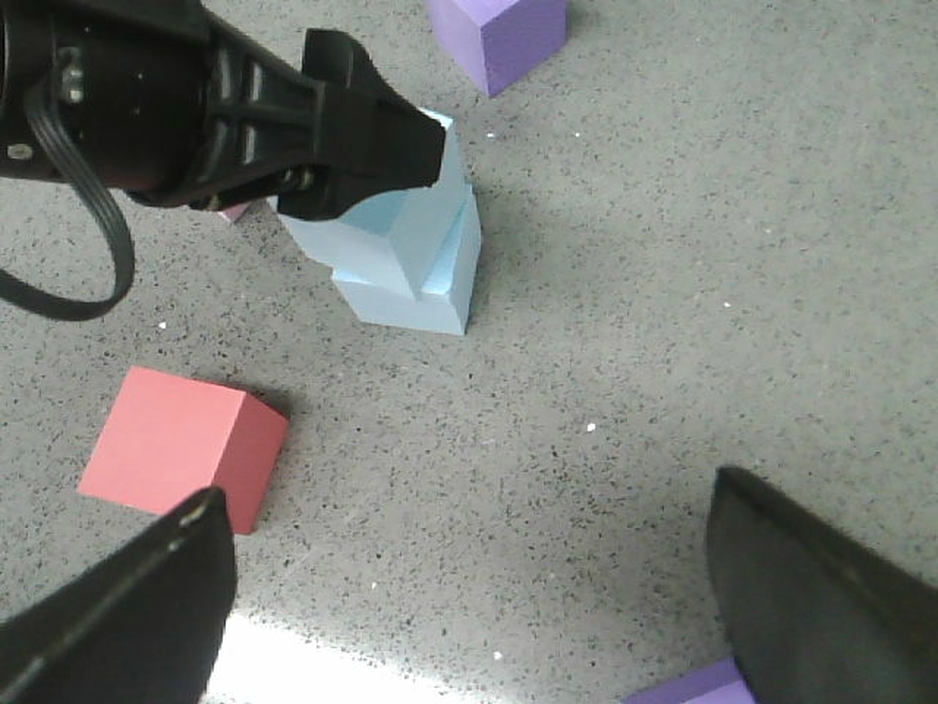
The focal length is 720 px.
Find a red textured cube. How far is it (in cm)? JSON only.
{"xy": [181, 436], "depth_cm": 32.9}
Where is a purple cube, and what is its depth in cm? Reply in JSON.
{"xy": [496, 37], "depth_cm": 40.4}
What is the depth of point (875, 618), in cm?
7.4
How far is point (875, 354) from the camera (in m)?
0.368
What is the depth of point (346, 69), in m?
0.211
